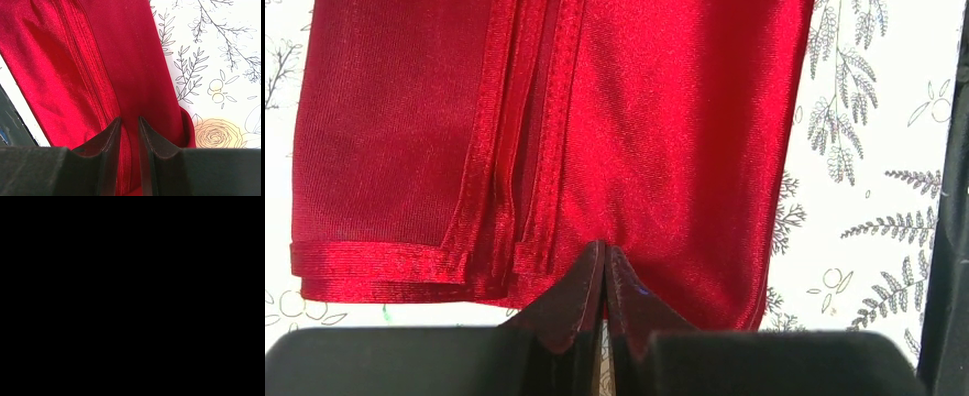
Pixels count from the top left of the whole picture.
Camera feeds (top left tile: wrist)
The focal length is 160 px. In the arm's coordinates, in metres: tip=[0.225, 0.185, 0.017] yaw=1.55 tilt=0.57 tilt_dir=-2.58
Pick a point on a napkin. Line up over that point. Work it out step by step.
Napkin: at (82, 61)
Going straight down, the gripper lands at: (130, 119)
Gap right in the picture ≈ -0.047 m
Gap up in the picture ≈ 0.051 m
Picture right, in the arm's axes = (cos(yaw), sin(yaw)) = (cos(1.55), sin(1.55)) = (0.021, 1.000)
Picture up, in the arm's axes = (-sin(yaw), cos(yaw)) = (-1.000, 0.021)
Move = gap right × picture right + gap up × picture up = -0.047 × (0.021, 1.000) + 0.051 × (-1.000, 0.021) = (-0.052, -0.046) m
Goal = tip + move = (0.225, 0.185) + (-0.052, -0.046) = (0.173, 0.139) m
Distance to move = √((-0.052)² + (-0.046)²) = 0.069 m
Lined up before the move (within 0.02 m)? 0.069 ≥ 0.02, so no
